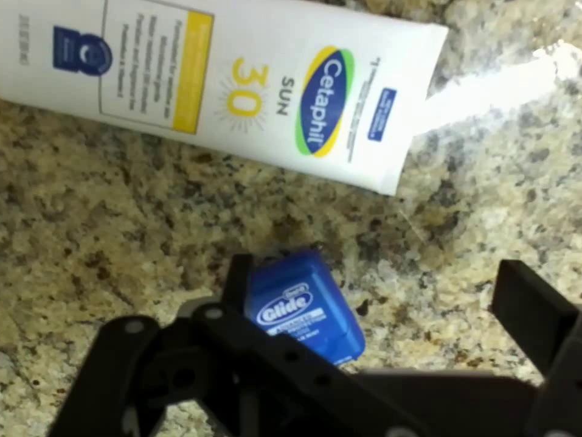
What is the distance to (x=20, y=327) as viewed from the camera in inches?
7.62

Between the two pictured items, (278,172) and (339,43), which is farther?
(278,172)

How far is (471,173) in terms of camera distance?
0.17m

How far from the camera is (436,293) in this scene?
0.19 m

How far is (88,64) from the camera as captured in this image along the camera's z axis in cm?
12.9

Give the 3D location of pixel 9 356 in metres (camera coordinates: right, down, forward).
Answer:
(-0.125, 0.062, 0.199)

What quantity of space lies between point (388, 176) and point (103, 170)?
0.351 ft

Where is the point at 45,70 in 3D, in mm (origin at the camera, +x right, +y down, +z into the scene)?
(-70, -42, 128)

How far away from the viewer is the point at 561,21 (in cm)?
15.3

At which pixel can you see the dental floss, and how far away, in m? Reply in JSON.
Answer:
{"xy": [303, 310], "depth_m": 0.173}

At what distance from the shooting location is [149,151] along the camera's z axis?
166mm

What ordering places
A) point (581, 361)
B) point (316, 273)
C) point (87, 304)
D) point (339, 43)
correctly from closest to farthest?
point (581, 361)
point (339, 43)
point (316, 273)
point (87, 304)

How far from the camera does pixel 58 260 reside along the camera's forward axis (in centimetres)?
18.2

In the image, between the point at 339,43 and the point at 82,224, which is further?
the point at 82,224

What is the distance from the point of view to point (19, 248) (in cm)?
18.0

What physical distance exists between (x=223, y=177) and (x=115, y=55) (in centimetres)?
5.8

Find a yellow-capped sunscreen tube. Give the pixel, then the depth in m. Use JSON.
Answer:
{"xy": [253, 91], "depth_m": 0.142}

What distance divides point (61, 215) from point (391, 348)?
0.496 feet
